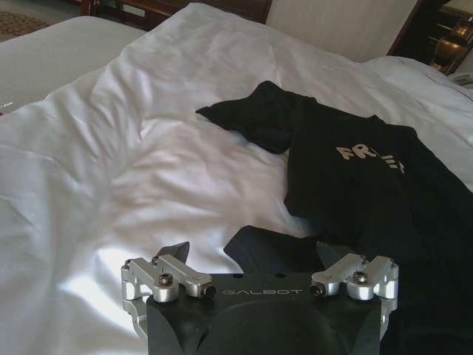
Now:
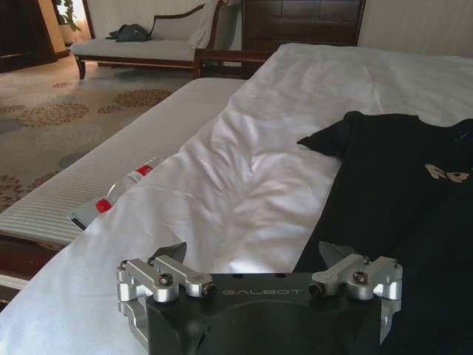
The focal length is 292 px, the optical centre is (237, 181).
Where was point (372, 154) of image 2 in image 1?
[269, 135]
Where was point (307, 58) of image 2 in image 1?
[216, 24]
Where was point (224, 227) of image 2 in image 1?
[97, 202]
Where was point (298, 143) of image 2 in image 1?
[197, 112]
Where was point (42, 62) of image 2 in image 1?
out of view
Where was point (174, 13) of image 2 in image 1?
out of view
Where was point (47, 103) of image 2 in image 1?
out of view
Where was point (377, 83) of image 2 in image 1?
[280, 65]
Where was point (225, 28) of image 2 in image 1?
out of view
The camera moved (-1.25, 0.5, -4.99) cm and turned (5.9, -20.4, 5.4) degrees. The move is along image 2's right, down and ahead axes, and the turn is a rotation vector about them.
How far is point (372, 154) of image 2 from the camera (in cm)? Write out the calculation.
Match in image 1: (269, 135)
Lens distortion: small
Corrected for the turn = (269, 135) rotated by (-5.9, 20.4, -5.4) degrees = (379, 154)
Disparity in x = 379 − 372 = 7 px, too small to triangulate
Estimated depth ≈ 50.4 cm
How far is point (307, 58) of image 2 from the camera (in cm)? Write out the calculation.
Match in image 1: (216, 24)
Lens distortion: small
Corrected for the turn = (216, 24) rotated by (-5.9, 20.4, -5.4) degrees = (307, 55)
Disparity in y = 55 − 58 = -3 px, too small to triangulate
Estimated depth ≈ 128.7 cm
